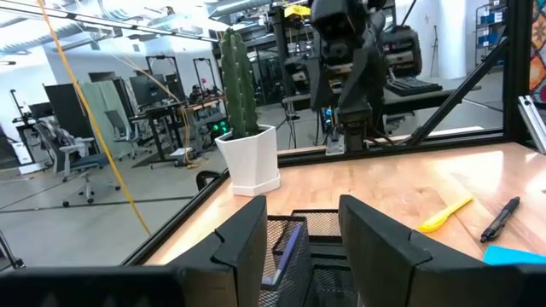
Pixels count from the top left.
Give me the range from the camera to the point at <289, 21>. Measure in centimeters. 133.5 centimeters
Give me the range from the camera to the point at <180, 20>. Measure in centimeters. 491.1 centimeters
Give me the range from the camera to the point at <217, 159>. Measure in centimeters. 404.9 centimeters
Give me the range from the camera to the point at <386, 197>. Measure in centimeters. 51.4 centimeters
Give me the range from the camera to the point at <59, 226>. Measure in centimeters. 282.7 centimeters
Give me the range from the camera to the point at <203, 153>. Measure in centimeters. 454.7 centimeters
